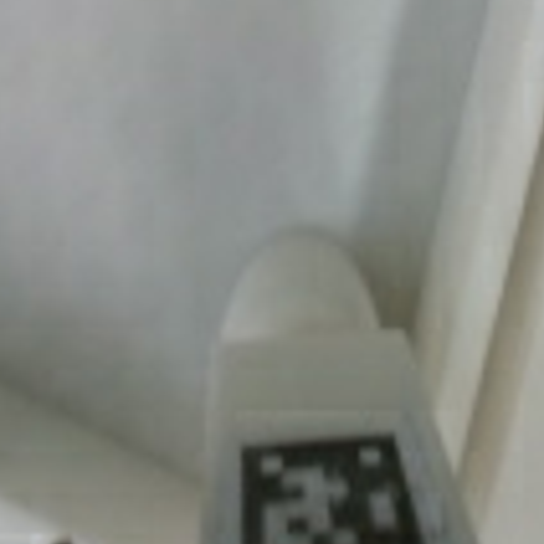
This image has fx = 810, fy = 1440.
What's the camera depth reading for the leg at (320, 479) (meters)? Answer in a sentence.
I'd estimate 0.097 metres.

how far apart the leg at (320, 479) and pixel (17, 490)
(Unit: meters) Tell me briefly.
Looks like 0.065 metres.

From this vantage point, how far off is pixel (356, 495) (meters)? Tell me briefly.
Roughly 0.095 metres.

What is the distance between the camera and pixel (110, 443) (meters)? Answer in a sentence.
The depth is 0.161 metres.

